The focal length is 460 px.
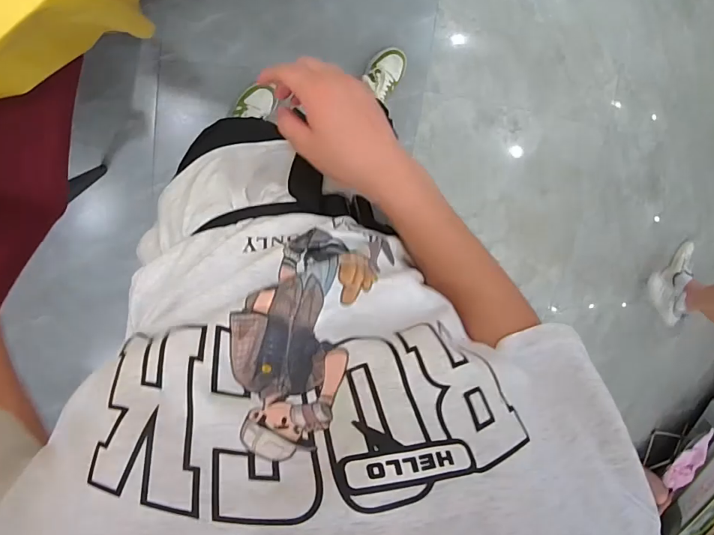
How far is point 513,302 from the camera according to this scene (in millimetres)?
392

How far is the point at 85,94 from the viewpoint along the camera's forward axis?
1.191m

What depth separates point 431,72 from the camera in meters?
1.359

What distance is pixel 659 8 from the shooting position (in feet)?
4.720

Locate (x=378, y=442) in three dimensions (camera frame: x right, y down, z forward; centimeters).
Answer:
(1.2, 8.7, 21.7)

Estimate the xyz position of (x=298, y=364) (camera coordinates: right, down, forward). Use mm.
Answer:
(-32, 56, 258)

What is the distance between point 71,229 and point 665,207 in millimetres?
2621

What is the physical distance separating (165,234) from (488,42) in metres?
1.306

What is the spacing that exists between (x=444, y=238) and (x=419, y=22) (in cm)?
116.7

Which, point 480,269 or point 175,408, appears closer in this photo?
point 175,408

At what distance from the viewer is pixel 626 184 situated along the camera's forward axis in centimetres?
178.6

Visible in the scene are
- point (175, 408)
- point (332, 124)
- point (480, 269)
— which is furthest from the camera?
point (480, 269)

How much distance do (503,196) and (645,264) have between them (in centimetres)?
107.2

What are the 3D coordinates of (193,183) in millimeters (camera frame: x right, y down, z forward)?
(-174, -87, 466)

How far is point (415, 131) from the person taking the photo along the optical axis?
4.757 feet

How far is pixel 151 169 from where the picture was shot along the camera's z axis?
132.4cm

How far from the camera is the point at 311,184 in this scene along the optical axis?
41.7 cm

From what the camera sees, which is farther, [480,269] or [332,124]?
[480,269]

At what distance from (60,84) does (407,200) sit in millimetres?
821

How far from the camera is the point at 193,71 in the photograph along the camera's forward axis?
1227 millimetres

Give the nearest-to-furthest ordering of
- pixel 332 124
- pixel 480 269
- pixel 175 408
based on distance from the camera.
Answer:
pixel 175 408 → pixel 332 124 → pixel 480 269

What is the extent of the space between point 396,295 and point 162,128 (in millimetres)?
1230
